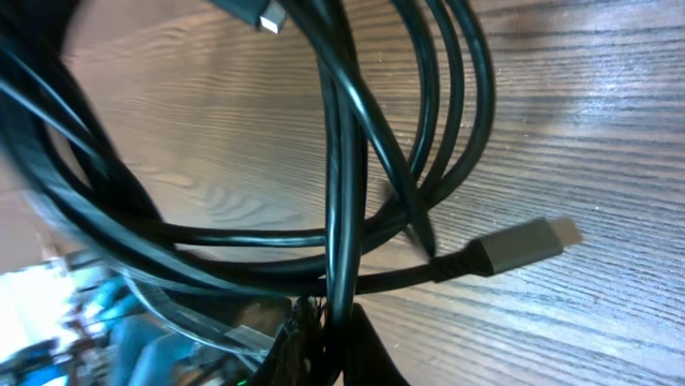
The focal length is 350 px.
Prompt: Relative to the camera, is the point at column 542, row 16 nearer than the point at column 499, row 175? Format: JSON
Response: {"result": true}

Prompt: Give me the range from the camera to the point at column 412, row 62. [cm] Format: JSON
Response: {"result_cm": 17.5}

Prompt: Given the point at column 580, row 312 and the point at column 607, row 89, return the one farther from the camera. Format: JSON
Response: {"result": "point at column 580, row 312"}

